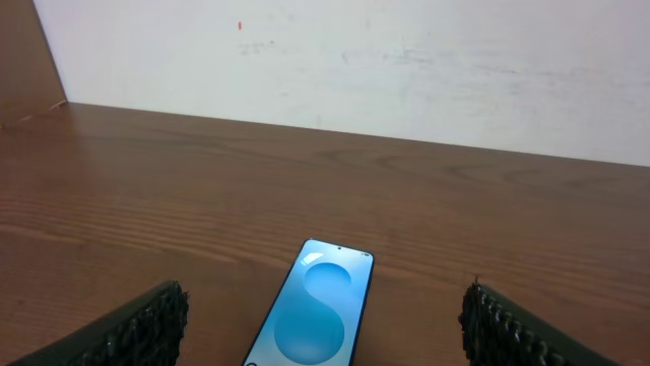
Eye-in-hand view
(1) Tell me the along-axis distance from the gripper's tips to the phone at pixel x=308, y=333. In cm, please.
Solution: 11.0
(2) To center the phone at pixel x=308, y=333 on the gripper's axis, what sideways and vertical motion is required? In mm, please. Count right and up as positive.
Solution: (-14, -148)
